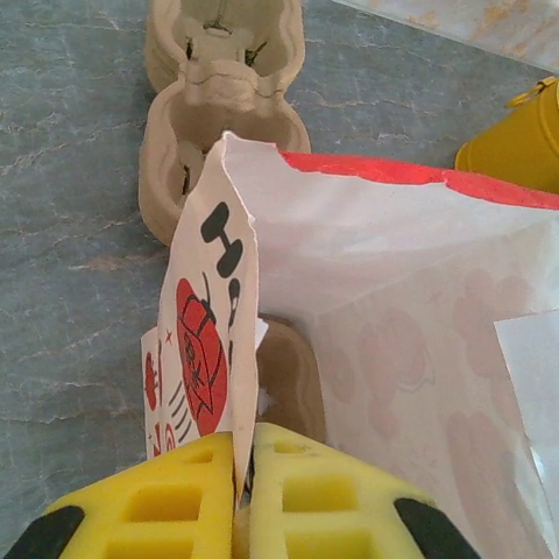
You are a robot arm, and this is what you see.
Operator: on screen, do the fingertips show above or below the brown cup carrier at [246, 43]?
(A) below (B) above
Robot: (A)
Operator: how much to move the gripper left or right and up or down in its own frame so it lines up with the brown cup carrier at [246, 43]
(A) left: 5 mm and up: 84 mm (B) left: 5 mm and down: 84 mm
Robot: (A)
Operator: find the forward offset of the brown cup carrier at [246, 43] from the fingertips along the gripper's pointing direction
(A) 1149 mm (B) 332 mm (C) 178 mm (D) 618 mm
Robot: (B)
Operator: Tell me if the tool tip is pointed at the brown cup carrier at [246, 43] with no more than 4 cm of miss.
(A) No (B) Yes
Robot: (A)
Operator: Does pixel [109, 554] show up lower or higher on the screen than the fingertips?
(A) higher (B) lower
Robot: (B)
